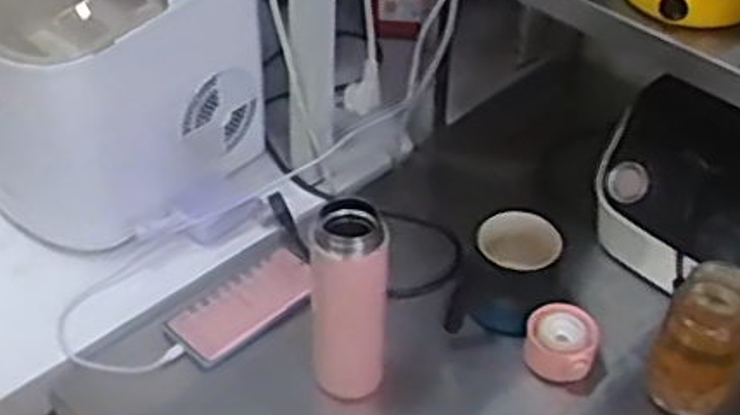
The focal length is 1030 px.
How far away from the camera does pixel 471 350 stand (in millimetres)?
990

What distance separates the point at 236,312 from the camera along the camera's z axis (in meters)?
1.04

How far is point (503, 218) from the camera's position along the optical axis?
99.2 cm

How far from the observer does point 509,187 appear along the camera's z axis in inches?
45.49

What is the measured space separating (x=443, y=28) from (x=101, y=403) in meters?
0.52

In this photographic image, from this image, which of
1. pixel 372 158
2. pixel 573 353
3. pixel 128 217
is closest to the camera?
pixel 573 353

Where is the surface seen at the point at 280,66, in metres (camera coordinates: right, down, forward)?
(-0.101, -0.160, 1.163)

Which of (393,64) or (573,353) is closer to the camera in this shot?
(573,353)

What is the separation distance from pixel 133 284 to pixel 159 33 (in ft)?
0.84

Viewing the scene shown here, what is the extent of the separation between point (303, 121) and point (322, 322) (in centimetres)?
28.8

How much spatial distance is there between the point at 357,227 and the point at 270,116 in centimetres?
38.5

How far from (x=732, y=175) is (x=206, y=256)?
0.53 metres

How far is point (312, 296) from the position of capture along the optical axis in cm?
92.2

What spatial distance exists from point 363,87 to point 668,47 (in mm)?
355

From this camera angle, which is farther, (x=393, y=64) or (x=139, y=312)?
(x=393, y=64)

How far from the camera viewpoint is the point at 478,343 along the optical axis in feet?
3.27

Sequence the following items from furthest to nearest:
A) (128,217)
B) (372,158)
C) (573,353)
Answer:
1. (372,158)
2. (128,217)
3. (573,353)

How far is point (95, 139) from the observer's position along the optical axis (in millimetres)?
1003

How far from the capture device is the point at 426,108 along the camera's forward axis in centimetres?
119.7

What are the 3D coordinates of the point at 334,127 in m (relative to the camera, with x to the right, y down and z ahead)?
(-0.040, -0.090, 1.153)

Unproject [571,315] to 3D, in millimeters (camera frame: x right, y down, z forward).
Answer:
(189, 101, 961)

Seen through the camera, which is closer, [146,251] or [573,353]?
[573,353]

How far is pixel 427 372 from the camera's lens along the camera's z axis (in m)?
0.98
